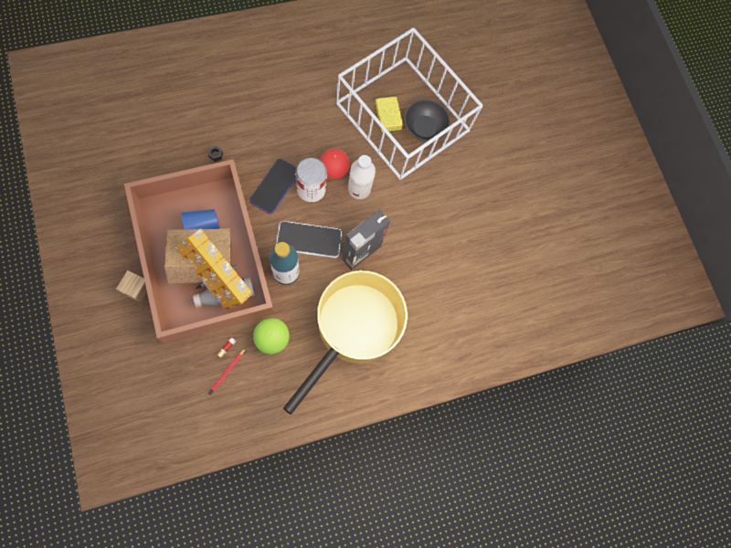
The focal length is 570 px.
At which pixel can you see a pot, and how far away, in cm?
(355, 323), 137.8 cm

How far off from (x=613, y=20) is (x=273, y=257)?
3.862ft

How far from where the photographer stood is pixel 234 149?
1472 millimetres

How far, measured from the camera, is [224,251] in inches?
51.25

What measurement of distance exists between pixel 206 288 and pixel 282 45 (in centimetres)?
70.8

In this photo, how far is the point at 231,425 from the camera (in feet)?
4.250

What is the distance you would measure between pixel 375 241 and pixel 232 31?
0.744 metres

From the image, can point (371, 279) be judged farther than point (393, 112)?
No

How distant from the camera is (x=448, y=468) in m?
1.961

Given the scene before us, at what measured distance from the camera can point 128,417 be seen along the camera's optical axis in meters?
1.280

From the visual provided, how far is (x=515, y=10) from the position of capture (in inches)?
65.55

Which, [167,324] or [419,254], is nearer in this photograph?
[167,324]

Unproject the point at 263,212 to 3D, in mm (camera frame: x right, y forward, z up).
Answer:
(-256, 1434, 155)

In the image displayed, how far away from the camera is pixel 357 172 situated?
53.06 inches

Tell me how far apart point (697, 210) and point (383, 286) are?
0.848 metres

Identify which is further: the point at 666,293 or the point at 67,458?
the point at 67,458

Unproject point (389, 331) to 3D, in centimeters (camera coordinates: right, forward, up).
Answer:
(5.9, 138.0, -14.0)

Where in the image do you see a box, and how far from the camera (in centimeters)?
[214,270], 122.9 centimeters

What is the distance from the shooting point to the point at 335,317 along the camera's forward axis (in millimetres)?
1377

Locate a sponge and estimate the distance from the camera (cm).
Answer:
[388,113], 150.3 cm
